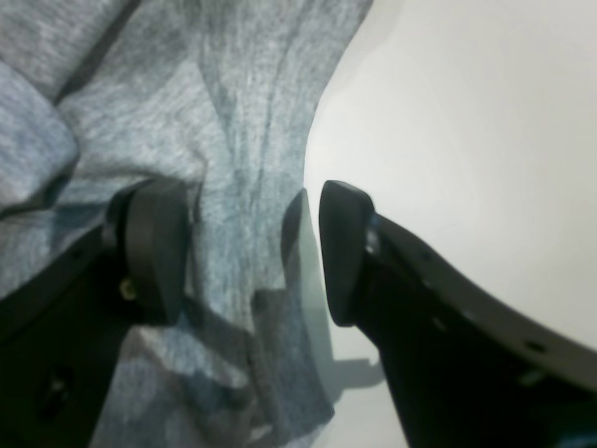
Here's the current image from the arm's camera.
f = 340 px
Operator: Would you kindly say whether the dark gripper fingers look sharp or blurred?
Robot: The dark gripper fingers look somewhat blurred, especially towards the bottom of the photo.
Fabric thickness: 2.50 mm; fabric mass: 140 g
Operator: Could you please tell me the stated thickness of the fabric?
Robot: 2.50 mm
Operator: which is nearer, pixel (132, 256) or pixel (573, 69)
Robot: pixel (132, 256)
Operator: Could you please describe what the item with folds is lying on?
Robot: The folded grey fabric is lying on a plain, pale surface.
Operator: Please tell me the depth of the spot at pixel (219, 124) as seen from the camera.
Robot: 10.5 centimetres
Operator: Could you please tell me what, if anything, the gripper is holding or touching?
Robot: Grey fabric
